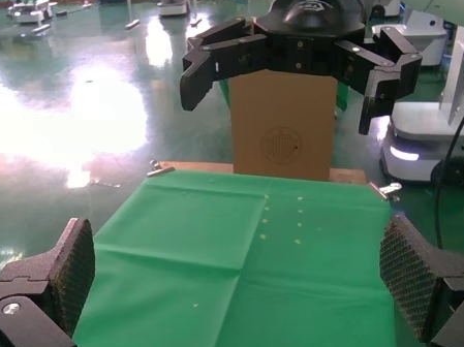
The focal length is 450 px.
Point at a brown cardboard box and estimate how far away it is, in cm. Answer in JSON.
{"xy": [281, 101], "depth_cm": 170.0}
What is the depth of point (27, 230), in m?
2.231
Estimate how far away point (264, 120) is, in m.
1.752
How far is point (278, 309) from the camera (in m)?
0.759
